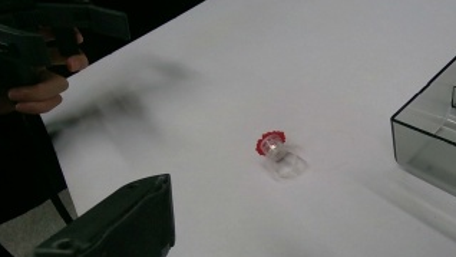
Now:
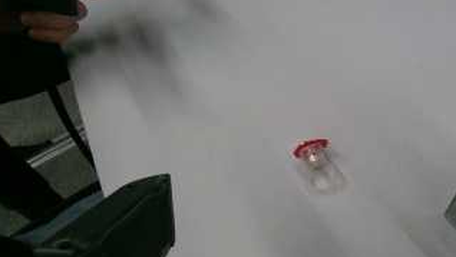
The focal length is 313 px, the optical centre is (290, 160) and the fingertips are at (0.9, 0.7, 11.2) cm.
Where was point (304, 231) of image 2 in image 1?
[275, 213]
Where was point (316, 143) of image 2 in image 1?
[273, 134]
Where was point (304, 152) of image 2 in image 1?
[264, 145]
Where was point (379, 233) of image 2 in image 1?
[344, 196]
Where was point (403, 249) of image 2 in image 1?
[368, 202]
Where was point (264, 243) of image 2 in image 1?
[239, 232]
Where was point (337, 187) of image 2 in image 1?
[301, 170]
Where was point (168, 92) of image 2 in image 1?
[146, 136]
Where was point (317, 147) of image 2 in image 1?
[275, 137]
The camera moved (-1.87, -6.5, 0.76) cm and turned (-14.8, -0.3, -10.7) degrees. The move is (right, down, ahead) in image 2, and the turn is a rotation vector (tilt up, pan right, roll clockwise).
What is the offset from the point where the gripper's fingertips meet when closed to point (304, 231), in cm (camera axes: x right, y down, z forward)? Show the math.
Match in image 1: (275, 213)
Lens distortion: small
Without the rotation = (275, 213) rotated by (14.8, 0.3, 10.7) degrees = (275, 129)
Disparity in y = 129 - 231 = -102 px
Pixels from centre = 129 - 160 = -31 px
Depth = (focal length * move down - pixels from centre * move ahead) / disparity = (313 * (-6.5) - (-31) * 0.76) / (-102) = (-2034.5 - (-23.56)) / (-102) = -2010.94 / (-102) = 19.7 cm
Right of the camera = (x - centre x) * depth / focal length = (304 - 290) * 19.7 / 313 = 0.9 cm
Down from the camera = (y - centre y) * depth / focal length = (231 - 160) * 19.7 / 313 = 4.5 cm
Offset = (right, down, depth) - fingertips = (0.9, 4.5, 19.7) - (0.9, 0.7, 11.2) = (0.0, 3.8, 8.5) cm
If I closed now, would that point be between the fingertips? no
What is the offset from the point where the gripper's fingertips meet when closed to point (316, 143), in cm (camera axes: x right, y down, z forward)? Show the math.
Match in image 1: (273, 134)
Lens distortion: small
Without the rotation = (273, 134) rotated by (14.8, 0.3, 10.7) degrees = (287, 47)
Disparity in y = 47 - 143 = -96 px
Pixels from centre = 47 - 160 = -113 px
Depth = (focal length * move down - pixels from centre * move ahead) / disparity = (313 * (-6.5) - (-113) * 0.76) / (-96) = (-2034.5 - (-85.88)) / (-96) = -1948.62 / (-96) = 20.3 cm
Right of the camera = (x - centre x) * depth / focal length = (316 - 290) * 20.3 / 313 = 1.7 cm
Down from the camera = (y - centre y) * depth / focal length = (143 - 160) * 20.3 / 313 = -1.1 cm
Offset = (right, down, depth) - fingertips = (1.7, -1.1, 20.3) - (0.9, 0.7, 11.2) = (0.8, -1.8, 9.1) cm
If I closed now, would that point be between the fingertips? no
